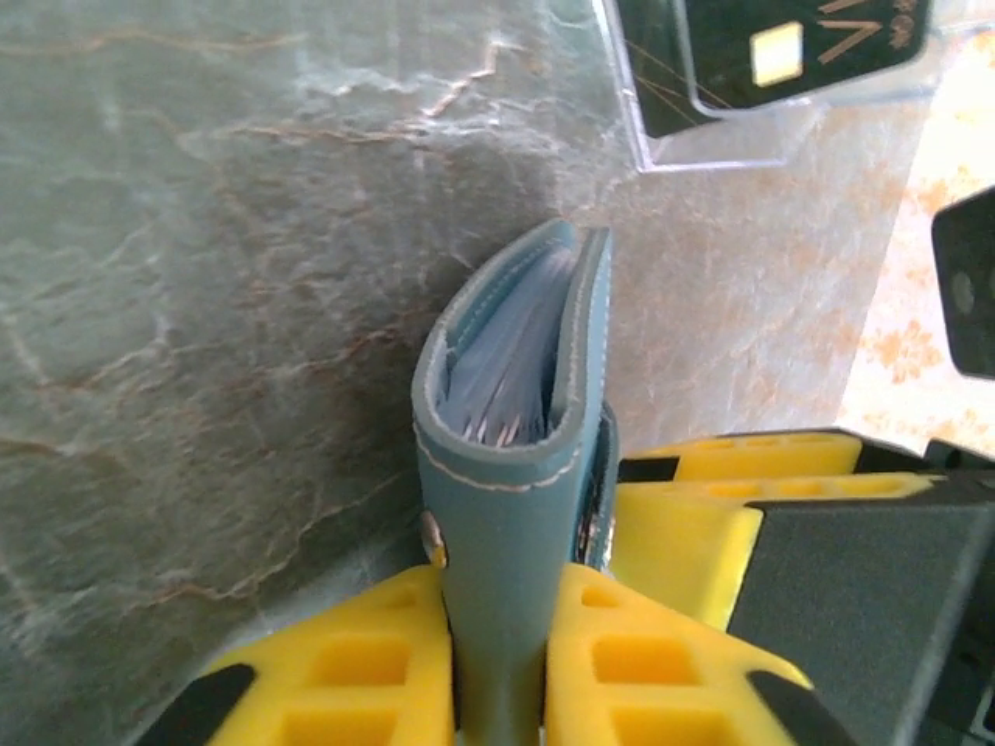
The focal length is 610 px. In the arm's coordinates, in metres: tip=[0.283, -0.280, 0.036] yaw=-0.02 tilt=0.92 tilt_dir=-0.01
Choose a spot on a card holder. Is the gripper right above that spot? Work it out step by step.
Card holder: at (516, 434)
Where the gripper would land: (383, 535)
Gap right in the picture ≈ 0.003 m
Gap up in the picture ≈ 0.029 m
Picture right, in the arm's axes = (cos(yaw), sin(yaw)) = (cos(-0.02), sin(-0.02)) = (1.000, -0.020)
Picture up, in the arm's axes = (-sin(yaw), cos(yaw)) = (0.020, 1.000)
Move = gap right · picture right + gap up · picture up = 0.003 · (1.000, -0.020) + 0.029 · (0.020, 1.000) = (0.004, 0.029) m
New position = tip + move = (0.283, -0.280) + (0.004, 0.029) = (0.287, -0.251) m
Length of the move = √(0.004² + 0.029²) = 0.029 m
Lined up (within 0.02 m)? 0.029 ≥ 0.02, so no
